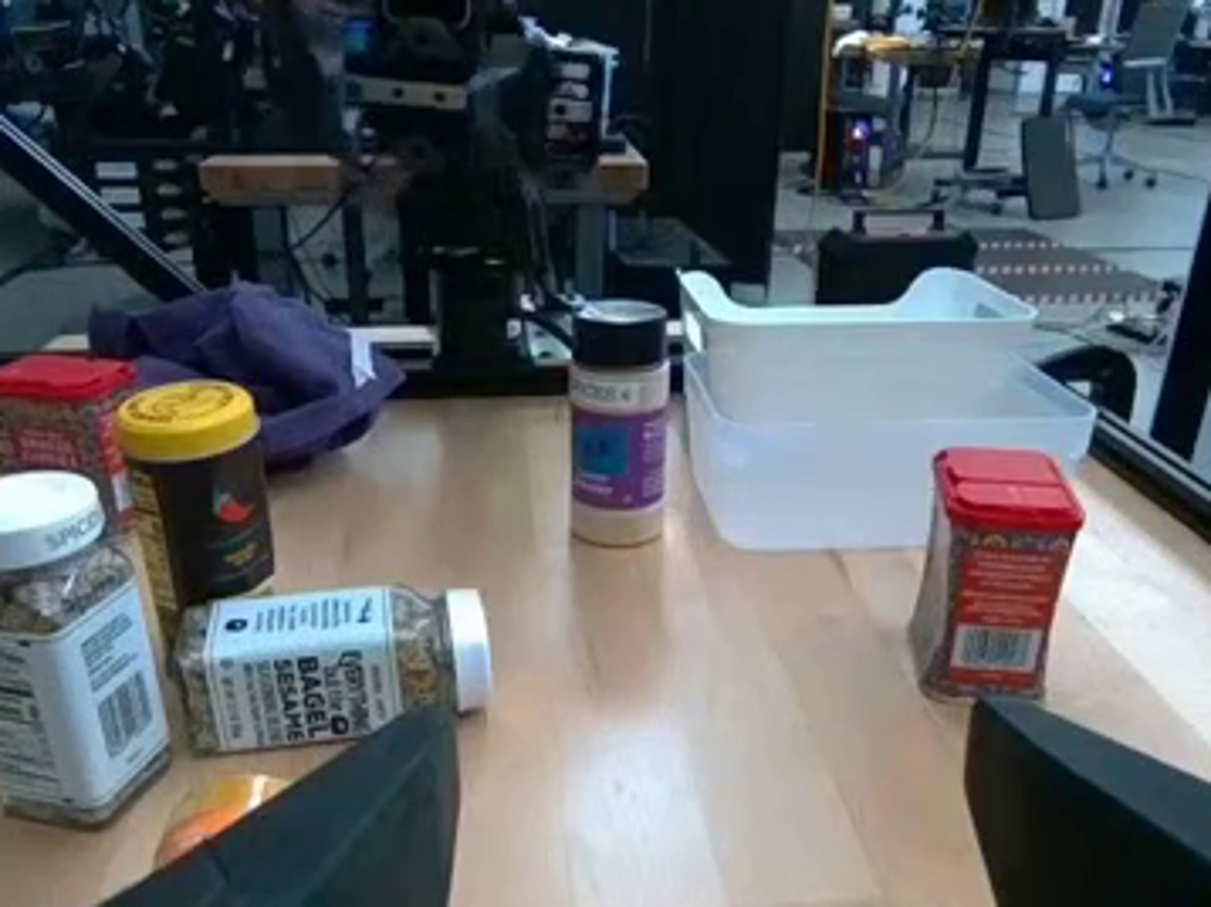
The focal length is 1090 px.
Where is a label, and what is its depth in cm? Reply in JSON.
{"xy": [302, 648], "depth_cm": 37.9}
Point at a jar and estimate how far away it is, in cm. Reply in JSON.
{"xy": [45, 621], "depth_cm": 32.6}
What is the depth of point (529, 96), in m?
0.53
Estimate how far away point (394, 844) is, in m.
0.09
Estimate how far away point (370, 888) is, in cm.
8.0
